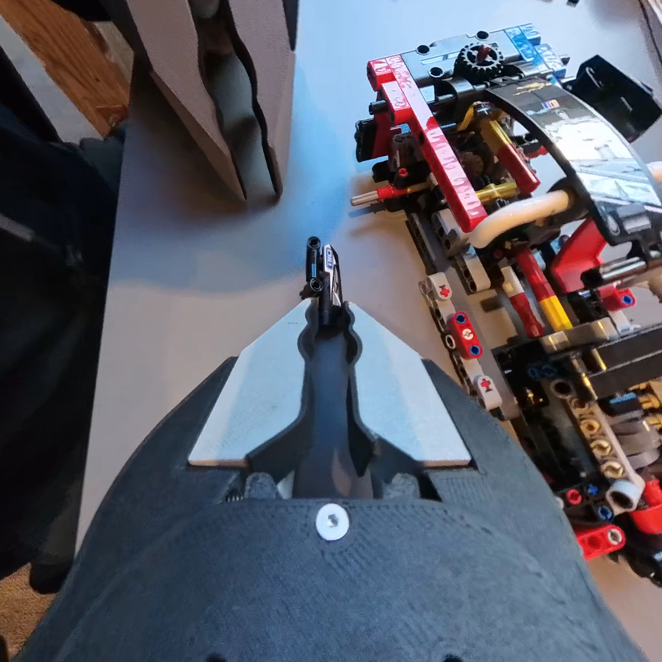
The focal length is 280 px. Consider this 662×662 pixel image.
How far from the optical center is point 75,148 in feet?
0.94

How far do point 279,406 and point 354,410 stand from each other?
0.068ft

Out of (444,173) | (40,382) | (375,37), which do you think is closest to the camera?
(444,173)

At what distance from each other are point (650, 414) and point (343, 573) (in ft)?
0.48

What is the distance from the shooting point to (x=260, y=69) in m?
0.14

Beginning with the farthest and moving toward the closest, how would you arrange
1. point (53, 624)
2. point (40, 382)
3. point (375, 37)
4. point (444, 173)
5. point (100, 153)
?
point (100, 153), point (375, 37), point (40, 382), point (444, 173), point (53, 624)

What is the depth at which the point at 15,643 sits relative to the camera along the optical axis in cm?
66.6

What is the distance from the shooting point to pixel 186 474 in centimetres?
6.1

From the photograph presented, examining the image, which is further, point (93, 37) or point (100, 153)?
point (93, 37)

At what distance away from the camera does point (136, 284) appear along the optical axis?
159mm

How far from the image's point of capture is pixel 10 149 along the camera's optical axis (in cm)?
17.6

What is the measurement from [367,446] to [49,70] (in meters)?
1.20

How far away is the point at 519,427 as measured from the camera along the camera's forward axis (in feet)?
0.45

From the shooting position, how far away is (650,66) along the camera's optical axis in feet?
0.65

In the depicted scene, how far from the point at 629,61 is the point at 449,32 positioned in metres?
0.13

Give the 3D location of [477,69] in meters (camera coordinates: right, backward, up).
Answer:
(0.066, -0.124, 0.117)

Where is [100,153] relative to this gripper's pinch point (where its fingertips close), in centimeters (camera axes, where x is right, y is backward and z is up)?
(-23.8, -13.6, 17.0)

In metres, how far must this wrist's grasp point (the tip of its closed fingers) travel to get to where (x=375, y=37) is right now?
0.21

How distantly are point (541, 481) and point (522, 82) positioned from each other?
0.15 meters

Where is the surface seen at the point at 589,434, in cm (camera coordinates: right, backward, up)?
(10.1, -10.8, -4.0)

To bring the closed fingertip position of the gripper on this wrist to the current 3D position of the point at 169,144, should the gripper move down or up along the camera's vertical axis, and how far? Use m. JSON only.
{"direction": "up", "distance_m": 0.109}

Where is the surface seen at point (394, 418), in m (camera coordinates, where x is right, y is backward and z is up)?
(0.017, -0.074, -0.023)

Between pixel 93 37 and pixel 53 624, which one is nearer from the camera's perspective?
pixel 53 624

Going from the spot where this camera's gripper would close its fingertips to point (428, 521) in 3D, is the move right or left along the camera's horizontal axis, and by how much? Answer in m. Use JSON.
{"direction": "right", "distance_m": 0.018}

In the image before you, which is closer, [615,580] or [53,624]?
[53,624]

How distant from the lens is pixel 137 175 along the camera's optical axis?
6.97 inches

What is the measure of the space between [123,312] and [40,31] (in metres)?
1.00
